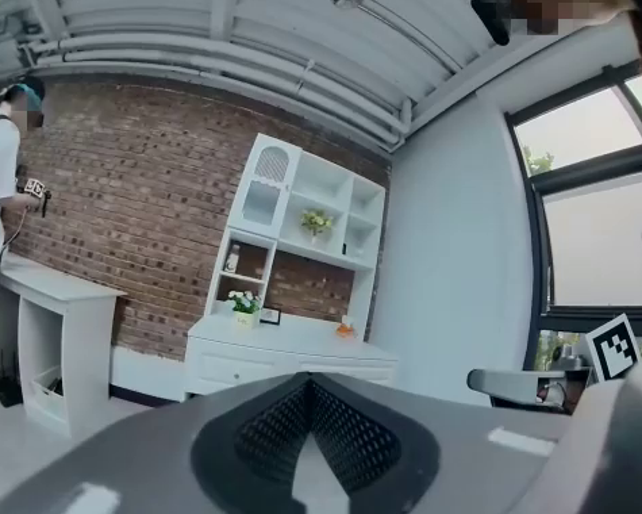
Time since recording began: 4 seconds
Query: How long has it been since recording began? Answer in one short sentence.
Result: It has been 4 seconds since recording began.
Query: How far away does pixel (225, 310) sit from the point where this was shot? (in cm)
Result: 113.6 centimeters
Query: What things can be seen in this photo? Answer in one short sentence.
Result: There is a white cabinet with shelves, potted flowers, a white counter, a window, a black-and-white marker, a person at the left and part of a gripper.
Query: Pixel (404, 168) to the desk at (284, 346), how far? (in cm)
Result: 196.0 centimeters
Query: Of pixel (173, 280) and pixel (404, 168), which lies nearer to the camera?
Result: Pixel (173, 280)
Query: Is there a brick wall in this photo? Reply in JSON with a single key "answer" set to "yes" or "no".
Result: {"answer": "yes"}
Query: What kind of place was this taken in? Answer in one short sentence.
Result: It is an indoor room with a brick wall, white furniture and exposed pipes along the ceiling.
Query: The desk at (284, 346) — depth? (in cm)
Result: 79.8 centimeters
